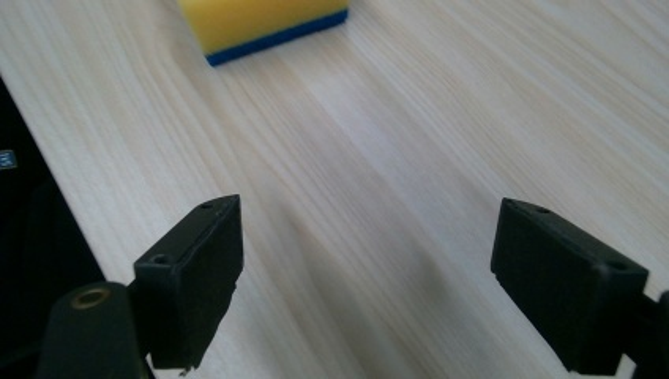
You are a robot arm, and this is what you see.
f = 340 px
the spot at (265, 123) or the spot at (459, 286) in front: The spot at (459, 286)
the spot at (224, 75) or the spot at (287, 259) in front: The spot at (287, 259)
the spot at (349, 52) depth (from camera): 15.8 centimetres
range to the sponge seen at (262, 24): 14.2 centimetres
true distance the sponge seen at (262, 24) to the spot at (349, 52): 4.0 centimetres
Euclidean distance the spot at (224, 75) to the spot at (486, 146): 11.8 centimetres
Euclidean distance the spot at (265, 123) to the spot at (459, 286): 10.1 centimetres
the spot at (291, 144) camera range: 14.3 centimetres
